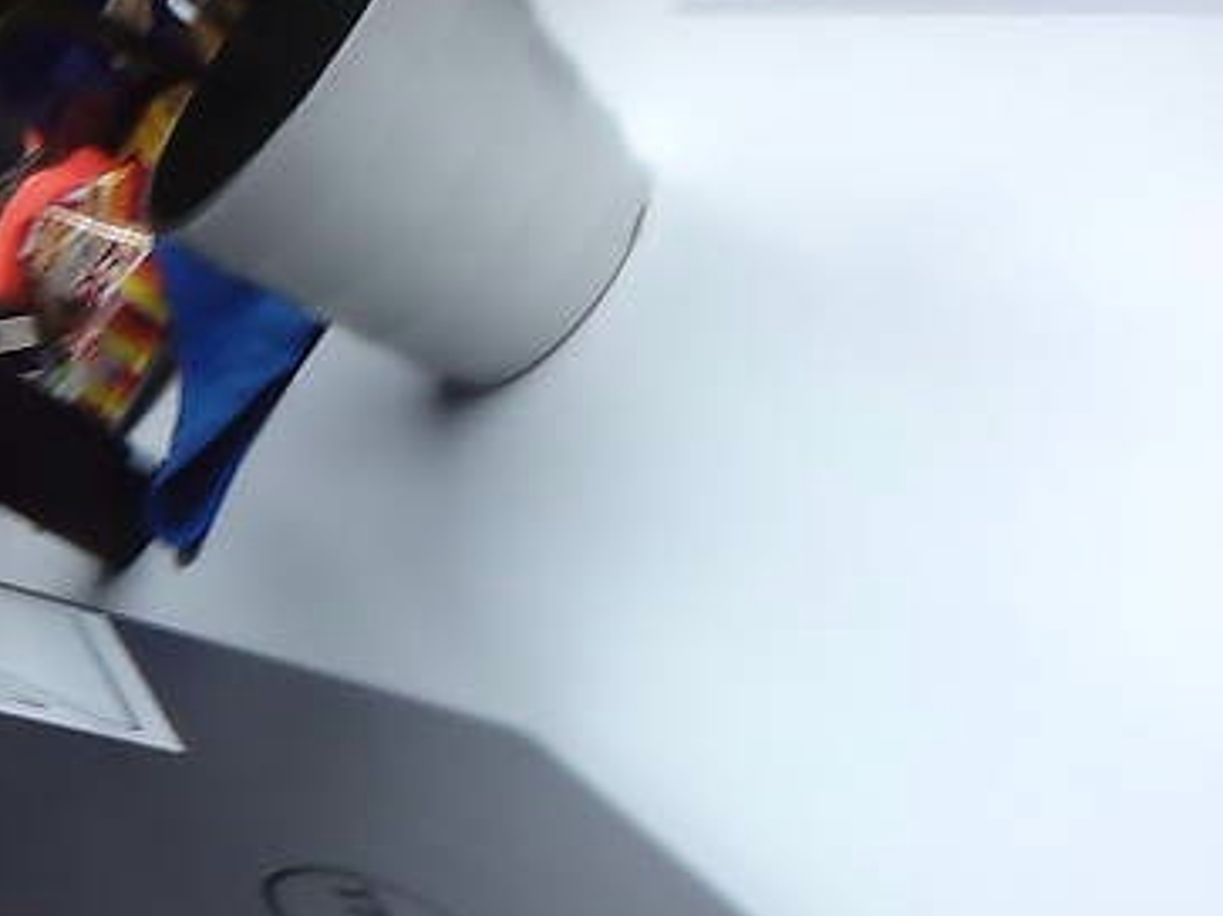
Going straight from the blue cloth at (247,335) to the white pot at (432,190) covers 32 centimetres.
The real width of the white pot at (432,190) is roughly 17 centimetres.
Out of the white pot at (432,190) and the blue cloth at (247,335), closest to the camera is the white pot.
